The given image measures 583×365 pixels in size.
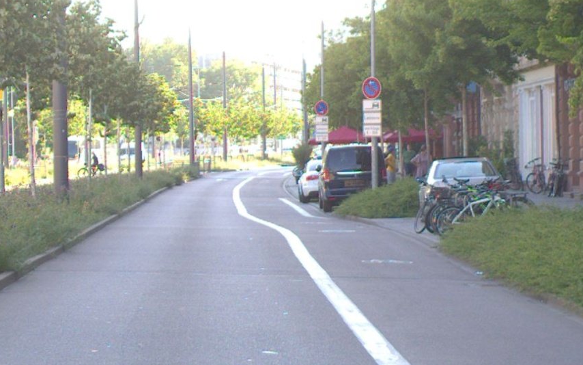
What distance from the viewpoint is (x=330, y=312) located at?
24462 mm

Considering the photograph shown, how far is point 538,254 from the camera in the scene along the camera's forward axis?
30.5 m

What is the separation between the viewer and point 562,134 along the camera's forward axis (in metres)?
80.1

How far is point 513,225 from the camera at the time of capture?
37556 millimetres

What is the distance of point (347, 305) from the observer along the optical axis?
25.9 meters

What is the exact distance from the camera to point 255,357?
1863 cm

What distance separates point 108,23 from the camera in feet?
194

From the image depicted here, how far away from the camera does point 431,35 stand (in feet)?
195
